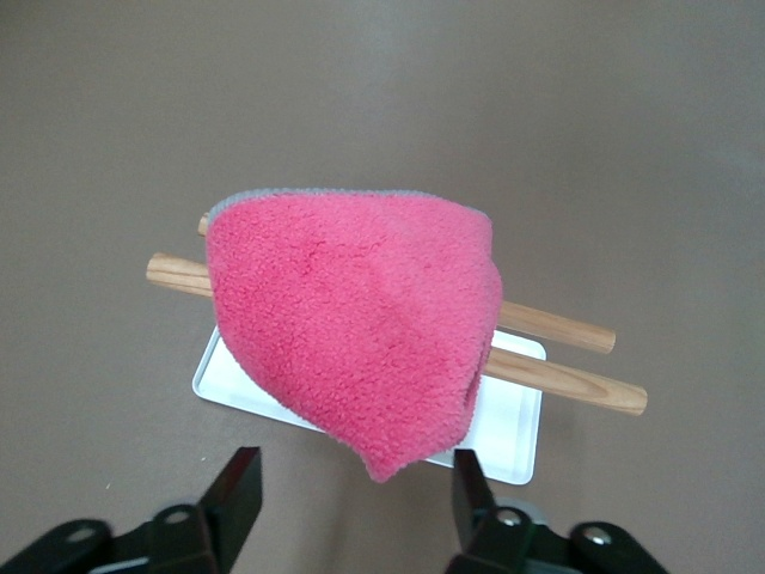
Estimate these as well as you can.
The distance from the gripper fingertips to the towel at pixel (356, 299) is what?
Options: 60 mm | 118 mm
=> 60 mm
